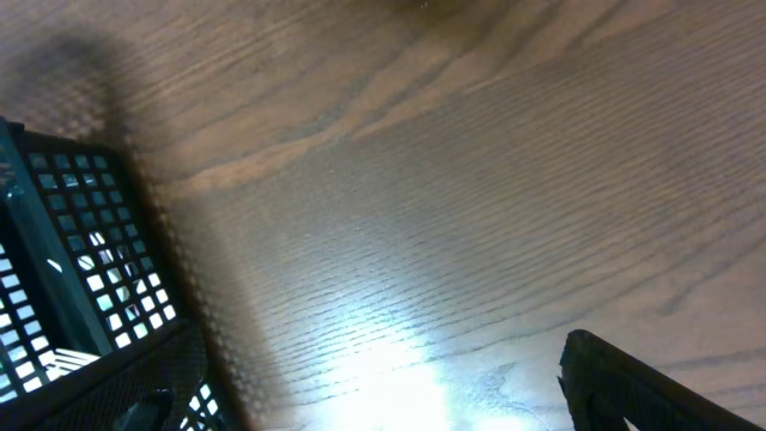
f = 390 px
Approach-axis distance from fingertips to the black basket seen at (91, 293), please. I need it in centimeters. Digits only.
9.5
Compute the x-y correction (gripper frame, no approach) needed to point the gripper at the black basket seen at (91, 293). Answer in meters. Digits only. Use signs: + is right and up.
(-0.154, -0.053)
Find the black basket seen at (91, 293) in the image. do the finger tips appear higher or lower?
lower
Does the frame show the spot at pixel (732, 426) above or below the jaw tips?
below
